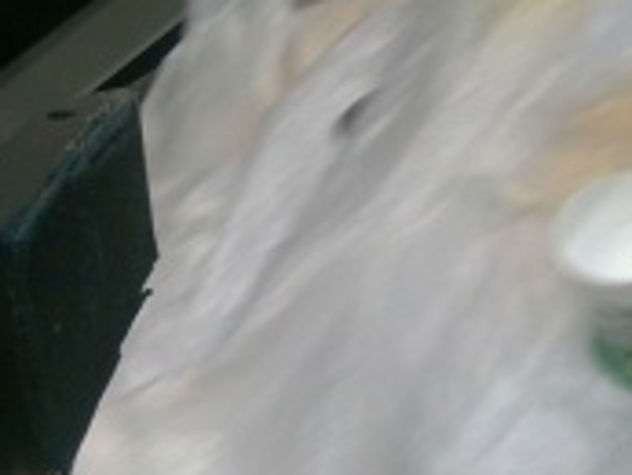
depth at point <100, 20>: 165.5 centimetres
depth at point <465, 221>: 30.4 centimetres
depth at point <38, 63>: 160.2 centimetres
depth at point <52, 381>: 8.3 centimetres
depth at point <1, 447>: 8.2 centimetres
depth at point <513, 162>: 31.2 centimetres
